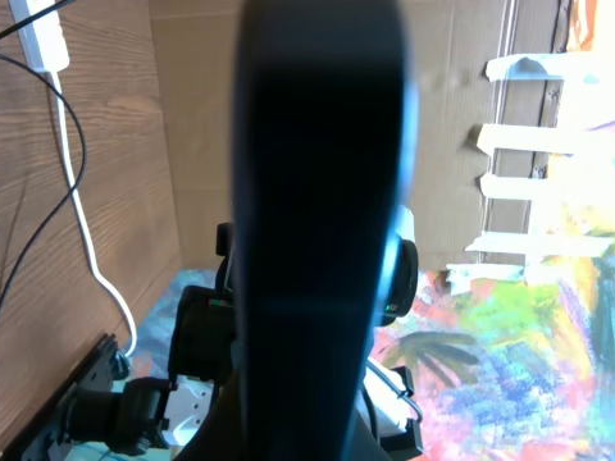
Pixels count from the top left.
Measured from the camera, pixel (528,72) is 90.9 cm away.
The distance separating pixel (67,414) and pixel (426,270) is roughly 83.3 cm.
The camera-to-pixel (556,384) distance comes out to 119.7 cm.
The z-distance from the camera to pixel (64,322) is 56.0 cm.
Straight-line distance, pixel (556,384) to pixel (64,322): 124.3 cm.
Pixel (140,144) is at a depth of 81.1 cm.
